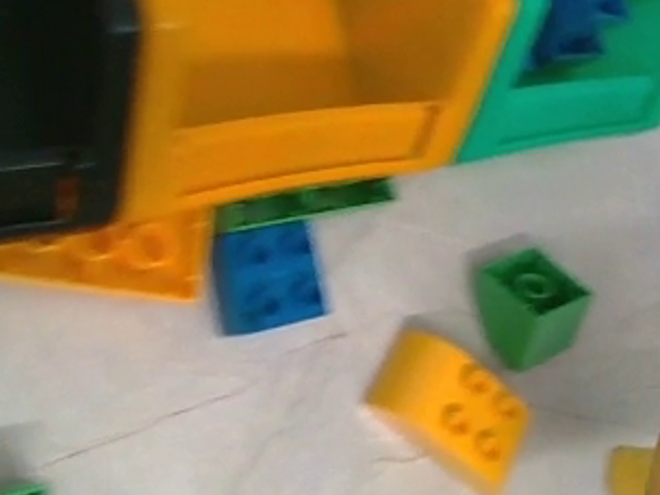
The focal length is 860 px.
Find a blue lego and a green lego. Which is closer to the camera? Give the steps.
Blue lego: pixel (268, 287), depth ~ 26.8 cm
Green lego: pixel (535, 307), depth ~ 32.0 cm
Depths: 26.8 < 32.0
Closer to the camera: blue lego
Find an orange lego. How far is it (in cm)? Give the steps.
Location: (433, 394)
Opposite edges: (387, 358), (516, 455)
Size in pixels = sqrt((516 - 387)**2 + (455 - 358)**2) = 161 px
True size ~ 5.7 cm
Depth = focal length * true size / size in pixels = 860 * 5.7 / 161 = 30.4 cm
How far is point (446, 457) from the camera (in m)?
0.296
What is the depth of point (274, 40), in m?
0.310
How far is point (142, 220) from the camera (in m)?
0.253
